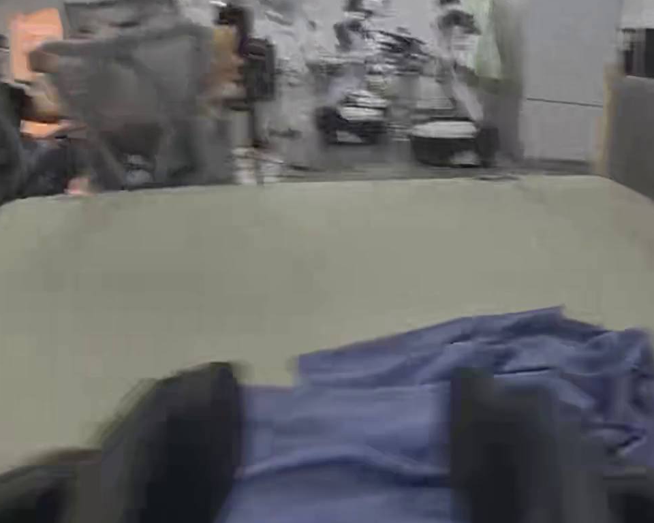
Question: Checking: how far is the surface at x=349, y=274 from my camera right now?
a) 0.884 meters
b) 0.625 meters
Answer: b) 0.625 meters

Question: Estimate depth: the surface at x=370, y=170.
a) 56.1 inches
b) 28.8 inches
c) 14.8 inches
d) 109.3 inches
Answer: d) 109.3 inches

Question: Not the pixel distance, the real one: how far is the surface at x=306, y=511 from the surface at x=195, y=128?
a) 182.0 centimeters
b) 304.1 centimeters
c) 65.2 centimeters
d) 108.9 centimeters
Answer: d) 108.9 centimeters

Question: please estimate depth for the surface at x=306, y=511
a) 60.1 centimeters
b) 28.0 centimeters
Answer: b) 28.0 centimeters

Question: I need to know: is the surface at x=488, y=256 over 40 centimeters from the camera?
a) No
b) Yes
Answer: b) Yes

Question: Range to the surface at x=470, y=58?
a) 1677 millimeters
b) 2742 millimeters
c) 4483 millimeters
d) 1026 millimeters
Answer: b) 2742 millimeters

